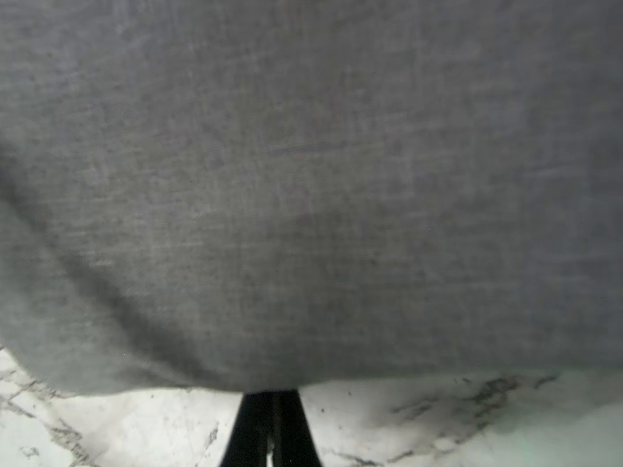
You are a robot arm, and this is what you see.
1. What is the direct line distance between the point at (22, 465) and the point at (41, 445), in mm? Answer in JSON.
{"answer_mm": 19}
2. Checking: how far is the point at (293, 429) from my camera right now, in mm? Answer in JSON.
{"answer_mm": 69}
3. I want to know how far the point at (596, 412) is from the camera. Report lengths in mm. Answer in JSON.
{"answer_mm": 103}
